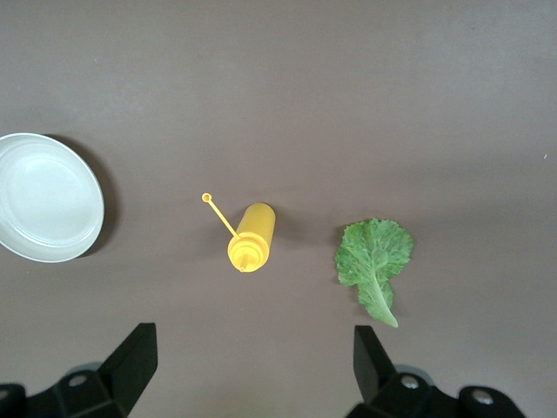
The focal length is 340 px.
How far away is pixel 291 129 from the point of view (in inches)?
18.75

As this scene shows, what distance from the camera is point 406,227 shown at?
1.669ft

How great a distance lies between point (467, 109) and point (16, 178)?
668mm

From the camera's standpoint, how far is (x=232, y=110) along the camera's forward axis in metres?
0.473

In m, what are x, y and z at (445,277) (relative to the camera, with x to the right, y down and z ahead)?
(0.259, 0.105, 0.527)

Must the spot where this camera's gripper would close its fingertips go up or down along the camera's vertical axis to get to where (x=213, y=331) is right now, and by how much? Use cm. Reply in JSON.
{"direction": "down", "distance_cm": 14.6}

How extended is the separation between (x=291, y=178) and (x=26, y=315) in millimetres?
521

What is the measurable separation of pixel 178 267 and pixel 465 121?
47.9 centimetres

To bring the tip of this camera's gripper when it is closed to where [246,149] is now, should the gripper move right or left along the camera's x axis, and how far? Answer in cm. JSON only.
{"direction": "left", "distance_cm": 3.8}

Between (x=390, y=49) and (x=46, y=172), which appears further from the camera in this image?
(x=46, y=172)

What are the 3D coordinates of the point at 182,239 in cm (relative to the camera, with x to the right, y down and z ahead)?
(-15.5, 4.6, 52.9)

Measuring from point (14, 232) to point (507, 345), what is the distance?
0.821 meters

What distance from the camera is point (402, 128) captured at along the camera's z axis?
0.469 m

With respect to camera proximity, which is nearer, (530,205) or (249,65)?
(249,65)

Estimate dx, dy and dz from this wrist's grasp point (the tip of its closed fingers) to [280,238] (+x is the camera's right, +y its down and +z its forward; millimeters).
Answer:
(11, -17, 358)

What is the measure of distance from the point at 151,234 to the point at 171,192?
78mm

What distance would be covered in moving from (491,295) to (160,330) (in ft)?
1.800

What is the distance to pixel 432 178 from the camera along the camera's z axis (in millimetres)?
486

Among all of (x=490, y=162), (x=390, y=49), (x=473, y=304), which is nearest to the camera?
(x=390, y=49)

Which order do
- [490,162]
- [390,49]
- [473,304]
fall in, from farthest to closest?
[473,304] → [490,162] → [390,49]

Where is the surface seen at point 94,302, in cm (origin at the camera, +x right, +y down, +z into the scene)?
(-31.6, 15.6, 56.7)

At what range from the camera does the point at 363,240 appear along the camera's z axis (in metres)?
0.499

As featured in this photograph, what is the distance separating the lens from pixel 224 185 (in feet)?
1.648

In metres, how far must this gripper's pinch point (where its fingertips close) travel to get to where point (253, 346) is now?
0.449

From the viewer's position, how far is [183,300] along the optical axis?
55.8 centimetres

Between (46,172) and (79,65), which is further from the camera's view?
(46,172)

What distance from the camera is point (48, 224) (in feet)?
1.728
